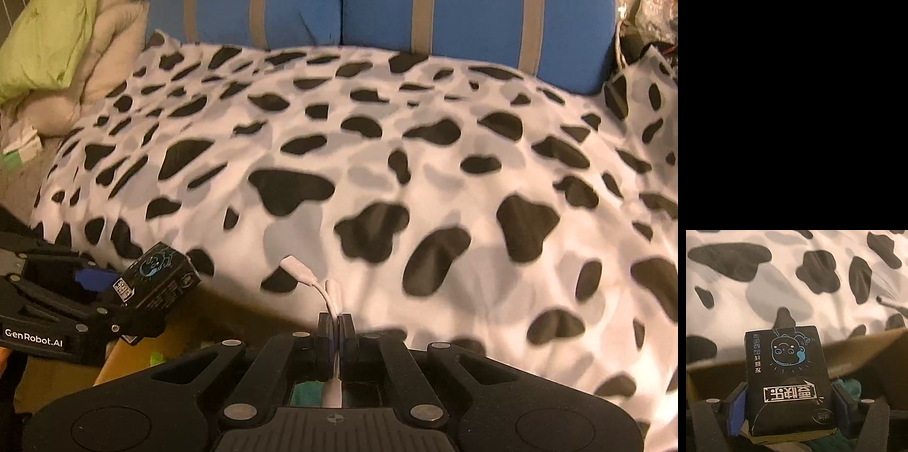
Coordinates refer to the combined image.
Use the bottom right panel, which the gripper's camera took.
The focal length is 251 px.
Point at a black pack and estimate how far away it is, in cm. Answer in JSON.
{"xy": [788, 380], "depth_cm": 13.6}
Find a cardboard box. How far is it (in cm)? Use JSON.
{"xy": [901, 363], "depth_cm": 30.0}
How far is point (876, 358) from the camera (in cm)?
32.6
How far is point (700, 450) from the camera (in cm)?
6.5
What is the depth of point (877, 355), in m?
0.317
